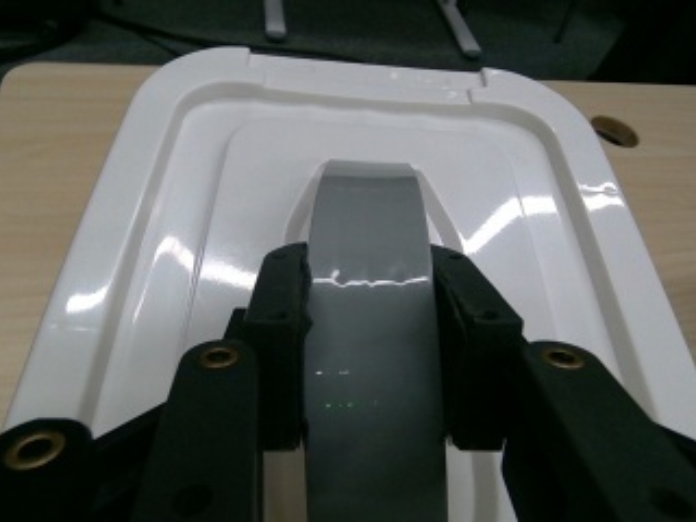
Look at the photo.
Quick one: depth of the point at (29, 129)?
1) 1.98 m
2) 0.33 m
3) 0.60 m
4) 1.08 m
2
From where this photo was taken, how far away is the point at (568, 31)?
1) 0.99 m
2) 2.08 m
2
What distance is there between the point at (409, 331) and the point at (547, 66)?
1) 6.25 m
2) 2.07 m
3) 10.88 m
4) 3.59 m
2
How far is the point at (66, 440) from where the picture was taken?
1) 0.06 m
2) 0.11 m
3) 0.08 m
1
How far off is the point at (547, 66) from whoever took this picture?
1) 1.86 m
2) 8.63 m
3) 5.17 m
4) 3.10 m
1
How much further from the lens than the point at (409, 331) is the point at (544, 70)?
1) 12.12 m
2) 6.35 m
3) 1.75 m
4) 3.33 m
3
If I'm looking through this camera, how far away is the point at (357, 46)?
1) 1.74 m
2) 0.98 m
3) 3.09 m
1
